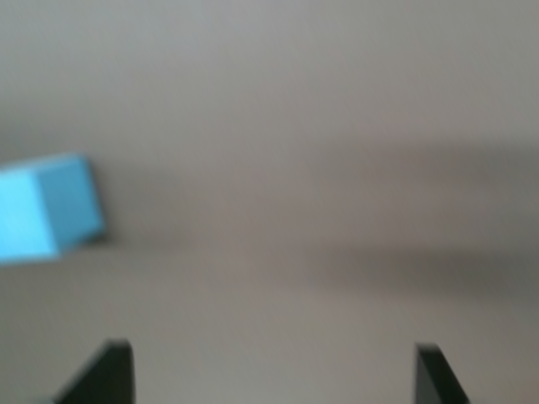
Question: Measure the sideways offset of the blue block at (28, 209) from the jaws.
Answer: Approximately 180 mm to the left.

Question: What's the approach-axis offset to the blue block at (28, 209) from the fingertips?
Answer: Approx. 167 mm.

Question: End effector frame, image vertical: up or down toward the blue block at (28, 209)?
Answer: Should be up.

